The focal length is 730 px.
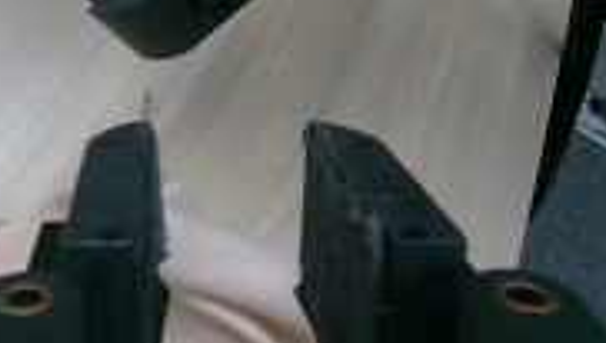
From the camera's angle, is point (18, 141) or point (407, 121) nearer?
point (18, 141)

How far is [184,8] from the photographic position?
5.73 inches

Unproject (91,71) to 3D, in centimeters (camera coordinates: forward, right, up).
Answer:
(19.8, -6.0, 2.8)

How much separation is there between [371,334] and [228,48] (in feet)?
0.53

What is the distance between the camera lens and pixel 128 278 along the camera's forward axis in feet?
0.24

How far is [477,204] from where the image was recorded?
9.29 inches

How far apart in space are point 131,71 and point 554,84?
0.522 feet

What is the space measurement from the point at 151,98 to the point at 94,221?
0.13 metres

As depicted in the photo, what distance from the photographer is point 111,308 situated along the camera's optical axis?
73 millimetres

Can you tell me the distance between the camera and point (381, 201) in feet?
0.26

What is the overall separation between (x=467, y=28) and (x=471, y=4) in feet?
0.04

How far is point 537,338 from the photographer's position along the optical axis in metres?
0.07

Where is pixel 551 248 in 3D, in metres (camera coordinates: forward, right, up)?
(1.094, 0.338, -0.105)

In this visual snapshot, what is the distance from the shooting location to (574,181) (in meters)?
1.18

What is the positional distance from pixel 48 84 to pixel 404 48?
0.13 metres

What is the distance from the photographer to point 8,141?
177 mm

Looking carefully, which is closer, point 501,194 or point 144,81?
point 144,81

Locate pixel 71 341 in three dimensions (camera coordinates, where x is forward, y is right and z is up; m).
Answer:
(0.062, -0.020, -0.015)

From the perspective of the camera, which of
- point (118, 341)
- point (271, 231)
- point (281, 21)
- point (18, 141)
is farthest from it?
point (281, 21)

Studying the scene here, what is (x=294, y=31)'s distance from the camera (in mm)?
240

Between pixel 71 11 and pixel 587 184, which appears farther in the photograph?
pixel 587 184

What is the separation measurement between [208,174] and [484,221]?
8.8 centimetres

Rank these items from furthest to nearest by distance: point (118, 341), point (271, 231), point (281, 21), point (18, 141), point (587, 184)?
point (587, 184) > point (281, 21) > point (271, 231) > point (18, 141) > point (118, 341)
